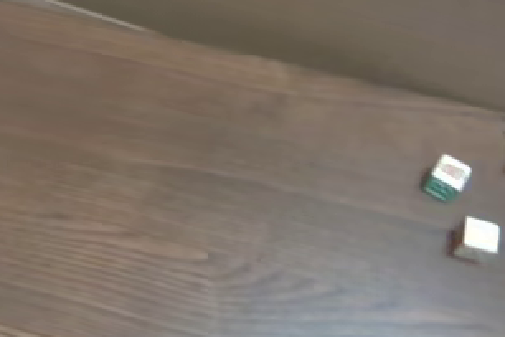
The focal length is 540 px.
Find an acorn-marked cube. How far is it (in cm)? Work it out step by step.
Pixel: (448, 177)
Opposite edges: (436, 196), (457, 161)
Size in pixels = sqrt((457 - 436)**2 + (196 - 161)**2) = 41 px
Real size ~ 4.0 cm
Distance = focal length * real size / size in pixels = 540 * 4.0 / 41 = 52.7 cm
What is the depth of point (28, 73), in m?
0.609
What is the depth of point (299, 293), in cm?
50.9
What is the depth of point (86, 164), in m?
0.562
